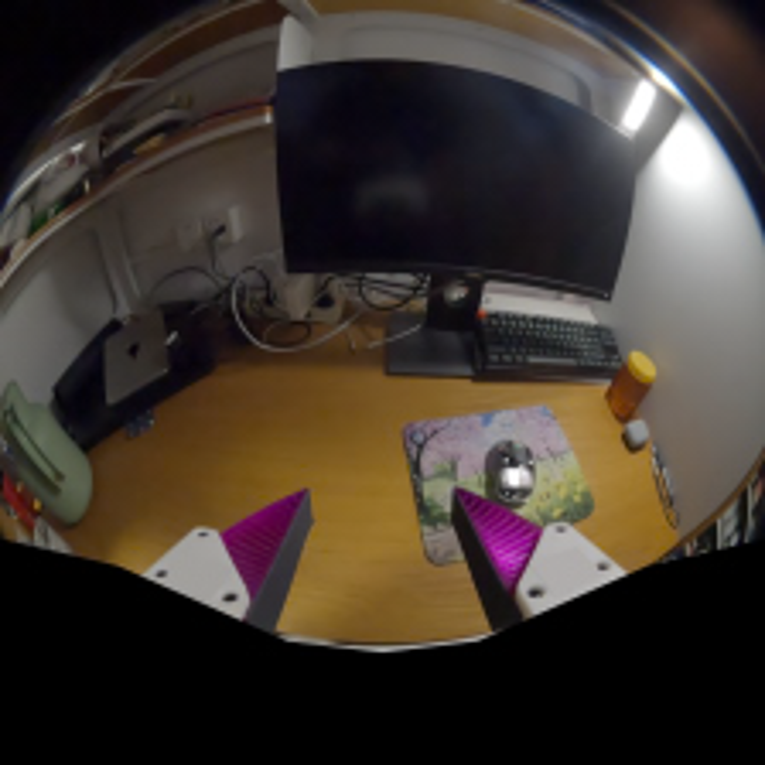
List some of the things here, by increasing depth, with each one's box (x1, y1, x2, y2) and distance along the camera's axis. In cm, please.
- silver computer mouse: [485, 441, 536, 505], 35.2 cm
- orange pill bottle: [604, 352, 656, 423], 39.2 cm
- floral mouse pad: [403, 406, 594, 567], 41.2 cm
- black keyboard: [475, 311, 622, 379], 50.1 cm

